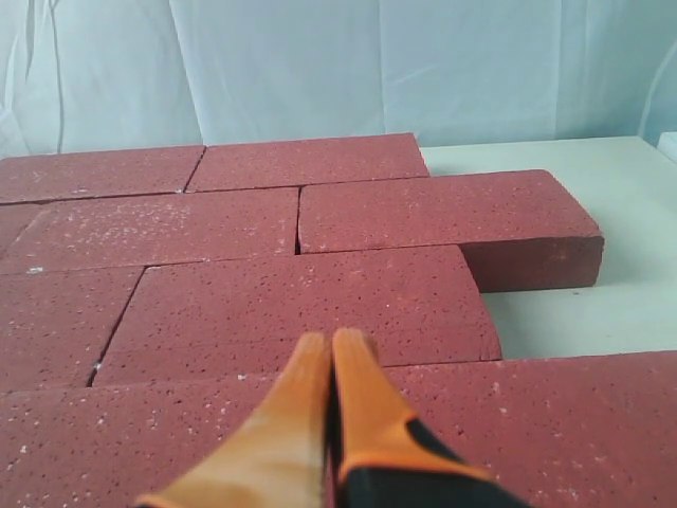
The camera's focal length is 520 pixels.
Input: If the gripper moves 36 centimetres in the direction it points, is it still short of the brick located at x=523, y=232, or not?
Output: no
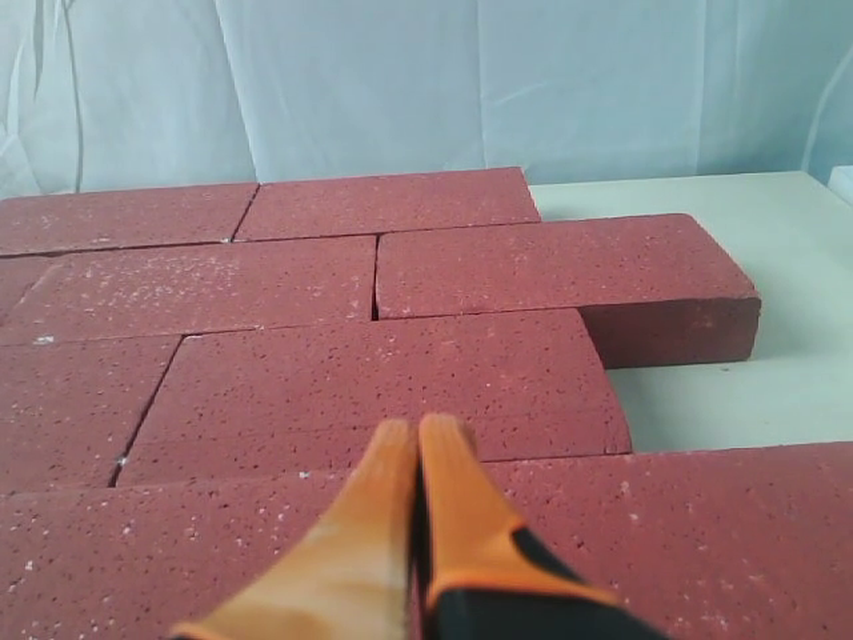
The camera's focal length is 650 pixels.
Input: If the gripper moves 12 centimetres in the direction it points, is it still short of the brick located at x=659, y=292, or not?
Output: yes
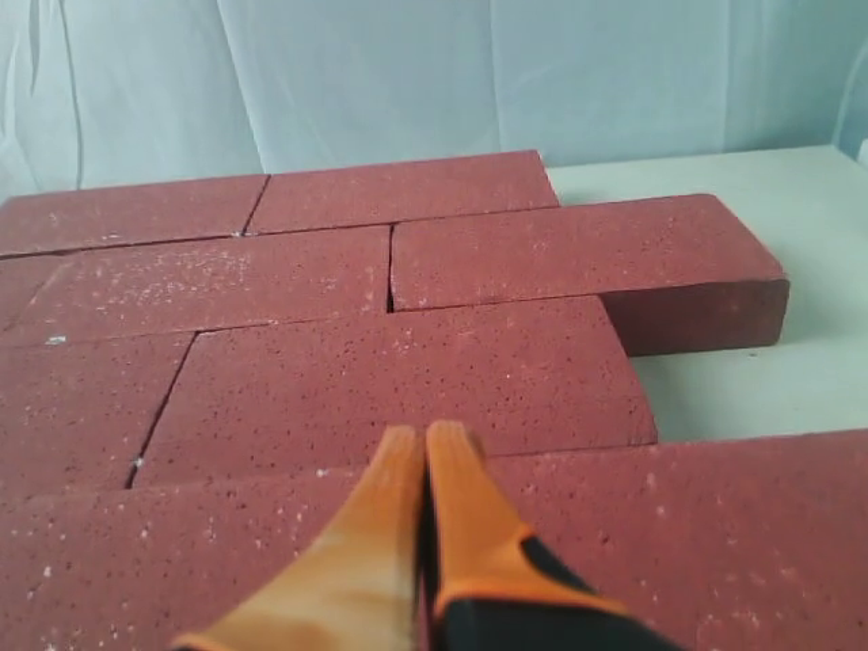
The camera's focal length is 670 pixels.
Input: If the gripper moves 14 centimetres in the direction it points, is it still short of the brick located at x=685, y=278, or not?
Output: yes
